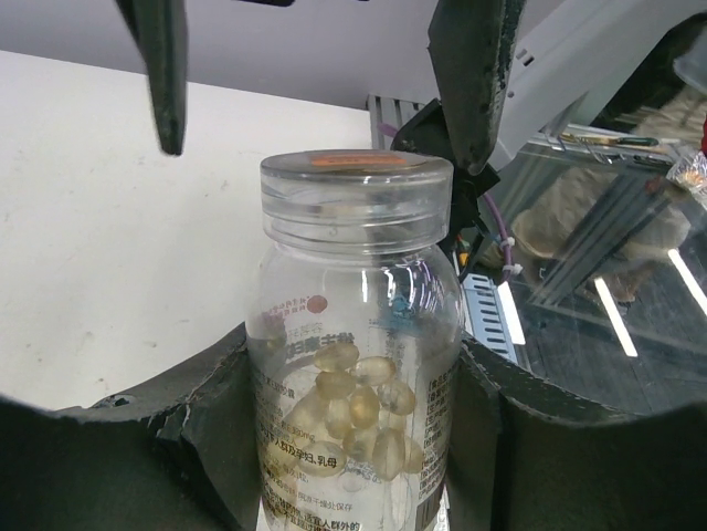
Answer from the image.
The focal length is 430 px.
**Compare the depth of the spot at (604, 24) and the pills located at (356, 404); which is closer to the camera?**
It's the pills located at (356, 404).

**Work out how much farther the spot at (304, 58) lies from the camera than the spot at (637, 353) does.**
186 millimetres.

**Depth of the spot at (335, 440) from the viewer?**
The spot at (335, 440) sits about 85 millimetres away.

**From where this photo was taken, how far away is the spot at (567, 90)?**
The spot at (567, 90) sits about 320 millimetres away.

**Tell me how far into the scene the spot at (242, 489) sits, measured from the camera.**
Approximately 104 millimetres.

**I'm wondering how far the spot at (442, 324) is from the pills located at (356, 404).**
roughly 24 millimetres

